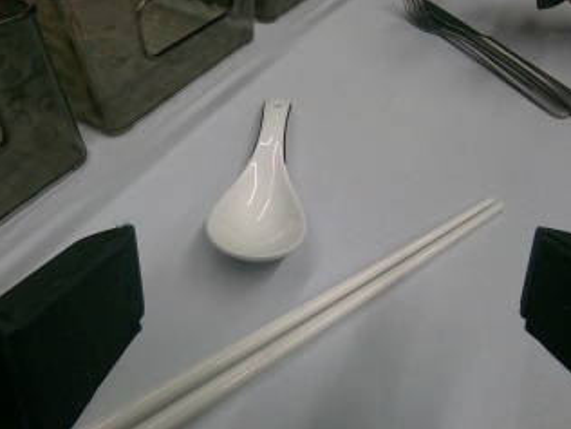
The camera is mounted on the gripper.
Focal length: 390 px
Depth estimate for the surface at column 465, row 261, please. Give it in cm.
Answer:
18.2
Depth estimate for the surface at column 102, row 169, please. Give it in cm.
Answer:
21.0
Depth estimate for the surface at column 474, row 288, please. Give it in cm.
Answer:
17.3
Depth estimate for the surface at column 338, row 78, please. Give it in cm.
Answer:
28.0
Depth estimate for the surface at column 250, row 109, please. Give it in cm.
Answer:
25.2
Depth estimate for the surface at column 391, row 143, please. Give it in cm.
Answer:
23.6
